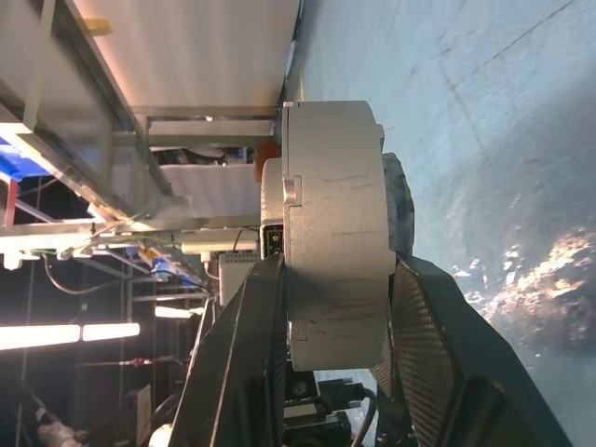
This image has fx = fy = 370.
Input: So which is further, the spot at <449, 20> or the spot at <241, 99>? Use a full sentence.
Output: Of the two, the spot at <449, 20> and the spot at <241, 99>, the farther is the spot at <241, 99>.
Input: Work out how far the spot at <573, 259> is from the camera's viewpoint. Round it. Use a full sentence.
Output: The spot at <573, 259> lies at roughly 0.14 metres from the camera.
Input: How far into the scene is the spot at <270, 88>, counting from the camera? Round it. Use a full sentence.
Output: From the lens, the spot at <270, 88> is about 0.98 metres away.
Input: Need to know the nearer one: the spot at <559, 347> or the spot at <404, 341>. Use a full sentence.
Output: Between the spot at <559, 347> and the spot at <404, 341>, the lens is nearest to the spot at <404, 341>.
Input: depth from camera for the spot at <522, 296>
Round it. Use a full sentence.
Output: From the viewpoint of this photo, the spot at <522, 296> is 0.17 metres away.
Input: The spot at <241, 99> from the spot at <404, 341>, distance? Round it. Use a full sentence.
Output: The distance of the spot at <241, 99> from the spot at <404, 341> is about 1.01 metres.
